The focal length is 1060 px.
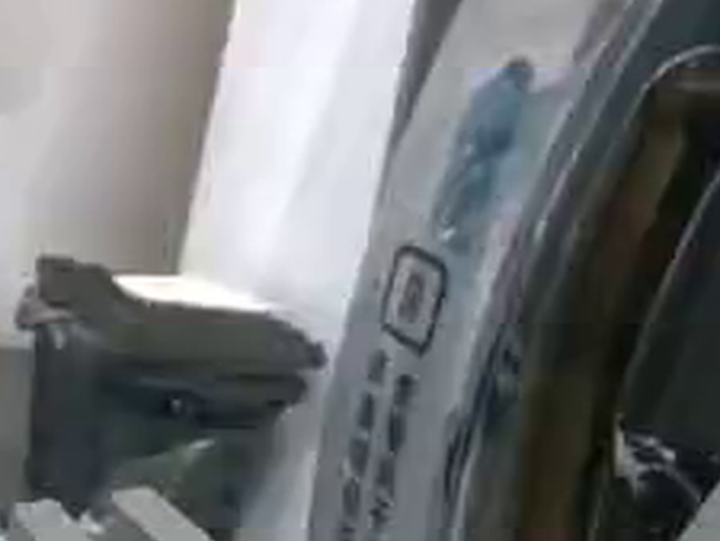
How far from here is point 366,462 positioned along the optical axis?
0.273m

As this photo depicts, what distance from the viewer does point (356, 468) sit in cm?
27.7

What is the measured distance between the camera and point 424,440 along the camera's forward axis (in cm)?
25.8

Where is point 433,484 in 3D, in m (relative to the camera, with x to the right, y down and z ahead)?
(0.018, 0.051, 0.254)

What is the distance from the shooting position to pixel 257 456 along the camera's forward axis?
1.668 metres

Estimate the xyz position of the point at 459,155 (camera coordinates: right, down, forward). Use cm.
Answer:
(2.5, -2.8, 26.0)

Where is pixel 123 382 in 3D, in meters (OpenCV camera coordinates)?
(-0.329, 0.154, 1.493)

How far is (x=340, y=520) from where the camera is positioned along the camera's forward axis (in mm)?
280

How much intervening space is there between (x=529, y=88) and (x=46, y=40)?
1.526 m

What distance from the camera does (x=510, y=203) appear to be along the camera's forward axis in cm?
24.6

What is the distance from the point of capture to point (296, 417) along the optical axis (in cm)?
168.5

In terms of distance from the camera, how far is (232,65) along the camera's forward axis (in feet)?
7.138

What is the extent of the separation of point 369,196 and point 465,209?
145.6cm

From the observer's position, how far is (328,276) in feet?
5.843
